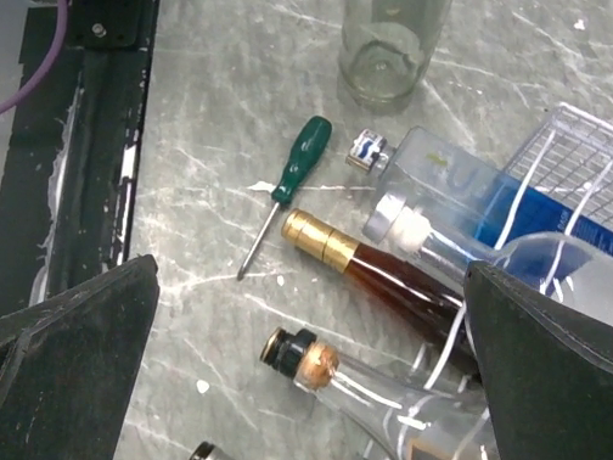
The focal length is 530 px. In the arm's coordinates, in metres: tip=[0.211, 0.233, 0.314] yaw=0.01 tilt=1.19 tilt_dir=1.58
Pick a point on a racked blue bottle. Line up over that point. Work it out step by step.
Racked blue bottle: at (449, 184)
Where the gripper would land: (316, 346)
Offset right in the picture ≈ 0.104 m
Offset up in the picture ≈ 0.121 m
Picture right, in the arm's axes = (cos(yaw), sin(yaw)) = (cos(0.01), sin(0.01)) = (1.000, 0.010)
Picture up, in the arm's axes = (-sin(yaw), cos(yaw)) = (-0.010, 1.000)
Move = offset right × picture right + offset up × picture up = 0.104 × (1.000, 0.010) + 0.121 × (-0.010, 1.000) = (0.103, 0.122) m
Goal = tip + move = (0.211, 0.233) + (0.103, 0.122) = (0.314, 0.355) m
Length of the move = √(0.103² + 0.122²) = 0.160 m
Lined up to begin with (within 0.02 m)? 0.160 ≥ 0.02, so no
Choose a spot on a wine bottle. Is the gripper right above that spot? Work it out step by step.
Wine bottle: at (403, 287)
Where the gripper would land: (316, 346)
Offset right in the picture ≈ 0.065 m
Offset up in the picture ≈ 0.040 m
Picture right, in the arm's axes = (cos(yaw), sin(yaw)) = (cos(0.01), sin(0.01)) = (1.000, 0.010)
Picture up, in the arm's axes = (-sin(yaw), cos(yaw)) = (-0.010, 1.000)
Move = offset right × picture right + offset up × picture up = 0.065 × (1.000, 0.010) + 0.040 × (-0.010, 1.000) = (0.065, 0.041) m
Goal = tip + move = (0.211, 0.233) + (0.065, 0.041) = (0.276, 0.274) m
Length of the move = √(0.065² + 0.041²) = 0.077 m
Lined up (within 0.02 m)? 0.077 ≥ 0.02, so no
